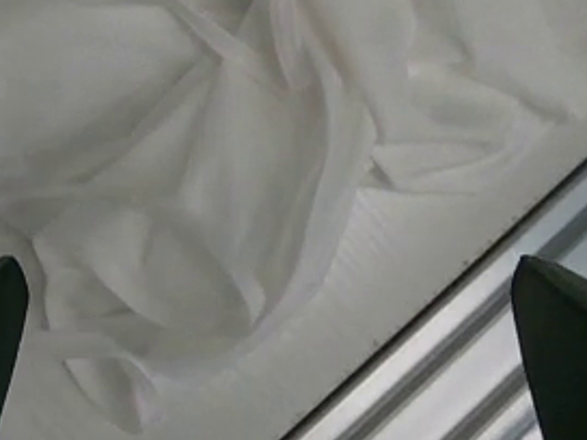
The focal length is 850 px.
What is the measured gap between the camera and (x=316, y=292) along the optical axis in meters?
0.291

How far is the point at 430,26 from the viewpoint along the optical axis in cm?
27.6

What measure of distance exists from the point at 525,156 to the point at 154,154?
142 mm

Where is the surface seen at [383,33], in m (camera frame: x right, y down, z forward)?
(0.028, -0.059, 0.264)

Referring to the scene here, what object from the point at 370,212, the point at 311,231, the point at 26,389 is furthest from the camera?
the point at 370,212

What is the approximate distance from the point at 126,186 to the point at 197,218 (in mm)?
26

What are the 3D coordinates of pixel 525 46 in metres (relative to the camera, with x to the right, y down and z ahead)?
(0.079, -0.059, 0.287)

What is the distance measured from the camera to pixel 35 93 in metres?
0.265

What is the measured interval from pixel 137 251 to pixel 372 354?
101 mm

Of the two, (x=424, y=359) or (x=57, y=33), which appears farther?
(x=424, y=359)

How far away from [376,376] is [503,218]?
0.076 meters

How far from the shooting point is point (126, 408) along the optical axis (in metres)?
0.276

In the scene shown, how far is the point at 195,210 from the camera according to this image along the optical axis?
25.6 cm

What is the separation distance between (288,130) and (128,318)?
0.250ft

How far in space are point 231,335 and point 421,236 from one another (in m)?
0.092

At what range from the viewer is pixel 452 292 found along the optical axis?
31.6 centimetres

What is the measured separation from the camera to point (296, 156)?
0.865 ft

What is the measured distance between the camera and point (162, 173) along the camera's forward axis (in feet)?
0.856

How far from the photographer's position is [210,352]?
25.6cm

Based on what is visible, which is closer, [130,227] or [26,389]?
[130,227]

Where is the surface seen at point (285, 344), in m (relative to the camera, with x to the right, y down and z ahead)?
(-0.003, 0.043, 0.300)

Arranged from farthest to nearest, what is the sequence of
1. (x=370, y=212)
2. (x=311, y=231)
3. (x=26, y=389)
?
(x=370, y=212) > (x=26, y=389) > (x=311, y=231)

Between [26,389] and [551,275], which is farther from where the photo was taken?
[26,389]
